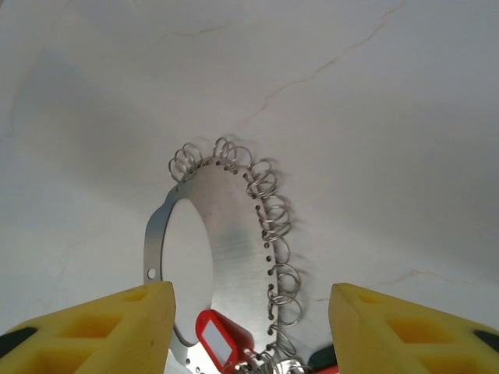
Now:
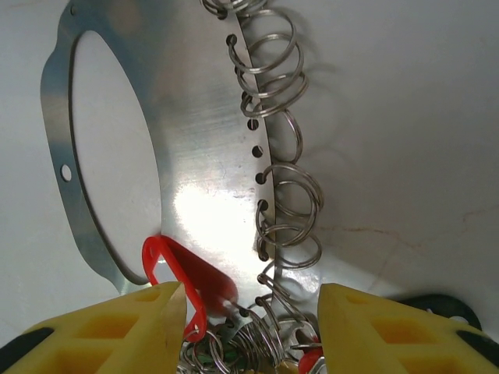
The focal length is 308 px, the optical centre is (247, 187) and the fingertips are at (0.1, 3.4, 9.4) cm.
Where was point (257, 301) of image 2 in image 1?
[267, 347]
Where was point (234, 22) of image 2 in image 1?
[259, 200]
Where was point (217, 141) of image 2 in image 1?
[247, 253]
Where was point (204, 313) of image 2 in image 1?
[237, 352]
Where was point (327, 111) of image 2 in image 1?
[301, 239]
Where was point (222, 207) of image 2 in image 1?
[248, 289]
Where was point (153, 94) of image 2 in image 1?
[215, 230]
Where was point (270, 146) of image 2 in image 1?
[275, 256]
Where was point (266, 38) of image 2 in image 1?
[273, 207]
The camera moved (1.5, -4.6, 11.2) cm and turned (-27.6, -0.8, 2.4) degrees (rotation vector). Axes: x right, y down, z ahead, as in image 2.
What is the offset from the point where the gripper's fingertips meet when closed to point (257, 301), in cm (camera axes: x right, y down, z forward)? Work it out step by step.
Same point in image 1: (267, 347)
Lens distortion: small
With the camera's turn undone = (267, 347) rotated by (27.6, 0.8, -2.4) degrees = (272, 185)
Shift in y = 185 - 301 = -116 px
Pixels from centre = 185 - 187 = -2 px
Depth = (focal length * move down - pixels from centre * move ahead) / shift = (308 * (-4.6) - (-2) * 11.2) / (-116) = (-1416.8 - (-22.4)) / (-116) = -1394.4 / (-116) = 12.0 cm
Right of the camera = (x - centre x) * depth / focal length = (257 - 247) * 12.0 / 308 = 0.4 cm
Down from the camera = (y - centre y) * depth / focal length = (301 - 187) * 12.0 / 308 = 4.4 cm
From the fingertips = (right, down, depth) - fingertips = (0.4, 4.4, 12.0) - (0.1, 3.4, 9.4) = (0.3, 1.0, 2.6) cm
Between the fingers? no
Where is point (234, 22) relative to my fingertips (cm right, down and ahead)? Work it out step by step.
Same point in image 1: (259, 200)
Lens distortion: small
With the camera's turn undone = (259, 200) rotated by (27.6, 0.8, -2.4) degrees = (262, 41)
Shift in x = 262 - 234 = 28 px
Pixels from centre = 262 - 247 = 15 px
Depth = (focal length * move right - pixels from centre * move ahead) / shift = (308 * 1.5 - 15 * 11.2) / 28 = (462 - 168) / 28 = 294 / 28 = 10.5 cm
Right of the camera = (x - centre x) * depth / focal length = (234 - 247) * 10.5 / 308 = -0.4 cm
Down from the camera = (y - centre y) * depth / focal length = (22 - 187) * 10.5 / 308 = -5.6 cm
From the fingertips = (right, down, depth) - fingertips = (-0.4, -5.6, 10.5) - (0.1, 3.4, 9.4) = (-0.5, -9.0, 1.1) cm
Between the fingers? no
